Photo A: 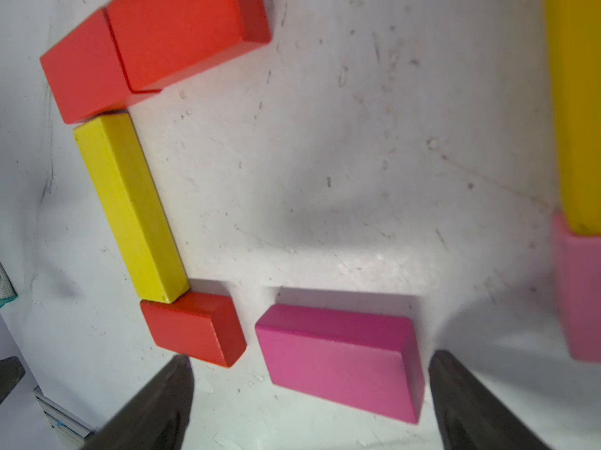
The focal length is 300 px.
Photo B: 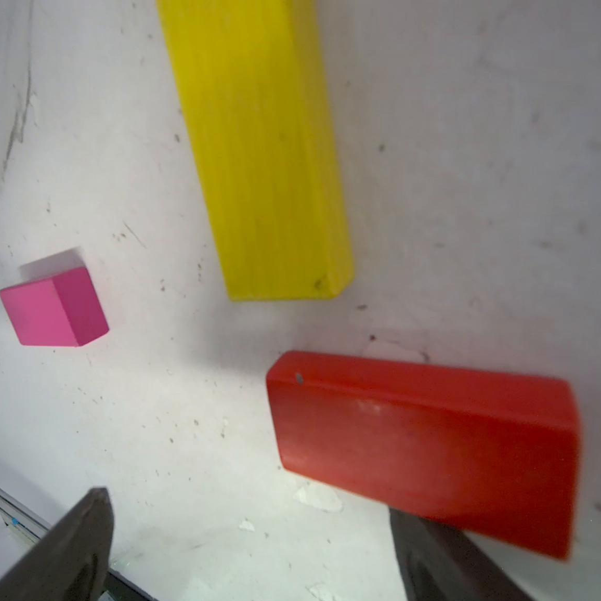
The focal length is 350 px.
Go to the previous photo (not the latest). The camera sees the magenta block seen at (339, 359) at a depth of 10.6 centimeters.
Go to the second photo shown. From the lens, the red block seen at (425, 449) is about 7.1 centimeters away.
